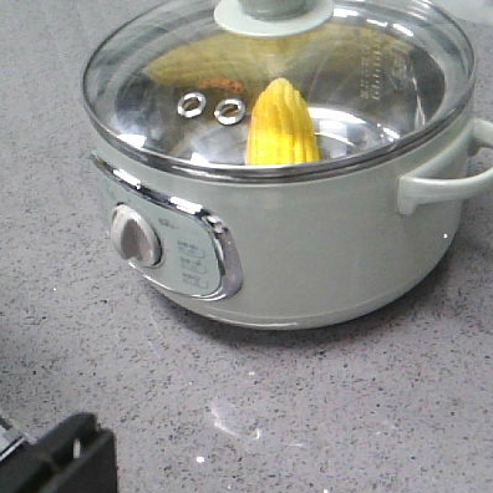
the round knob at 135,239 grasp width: 3.7 centimeters
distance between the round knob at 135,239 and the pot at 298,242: 9.8 centimeters
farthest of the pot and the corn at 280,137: the corn
